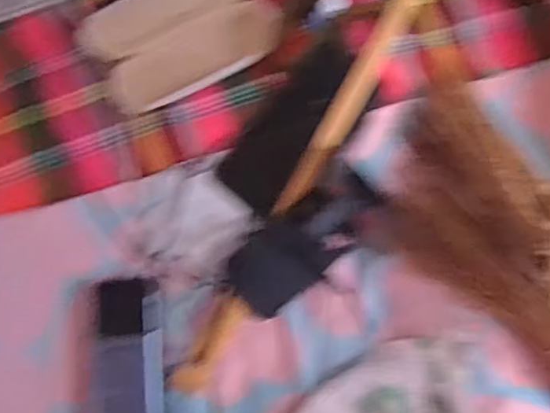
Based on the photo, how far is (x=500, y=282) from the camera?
466 millimetres

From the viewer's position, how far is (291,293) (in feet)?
1.64

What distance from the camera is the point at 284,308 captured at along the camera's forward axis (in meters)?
0.50

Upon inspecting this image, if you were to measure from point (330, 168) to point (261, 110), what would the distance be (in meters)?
0.09

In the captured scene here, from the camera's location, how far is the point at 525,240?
18.30 inches

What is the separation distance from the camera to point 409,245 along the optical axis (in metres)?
0.48

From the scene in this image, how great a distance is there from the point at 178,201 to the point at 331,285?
0.16m

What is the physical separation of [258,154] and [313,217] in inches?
3.19

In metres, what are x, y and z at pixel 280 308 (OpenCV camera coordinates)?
(0.005, 0.090, 0.500)

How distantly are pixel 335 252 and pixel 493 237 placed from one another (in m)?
0.14

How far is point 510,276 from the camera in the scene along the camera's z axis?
0.46m

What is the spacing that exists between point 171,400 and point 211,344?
55 millimetres

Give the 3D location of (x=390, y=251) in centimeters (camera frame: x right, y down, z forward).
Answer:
(10.1, 3.9, 48.5)

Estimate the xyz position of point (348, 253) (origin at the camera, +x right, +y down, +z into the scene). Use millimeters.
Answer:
(65, 41, 493)

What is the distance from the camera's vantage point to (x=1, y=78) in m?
0.54

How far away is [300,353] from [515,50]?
1.096 feet

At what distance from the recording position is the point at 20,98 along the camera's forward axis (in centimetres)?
54.4

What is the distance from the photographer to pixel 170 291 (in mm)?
506
